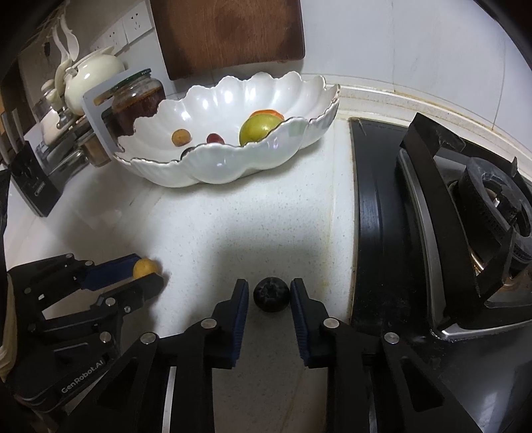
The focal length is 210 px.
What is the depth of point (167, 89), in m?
0.348
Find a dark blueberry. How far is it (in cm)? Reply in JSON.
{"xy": [271, 295], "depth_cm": 11.6}
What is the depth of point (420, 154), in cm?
13.6
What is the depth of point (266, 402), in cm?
8.7
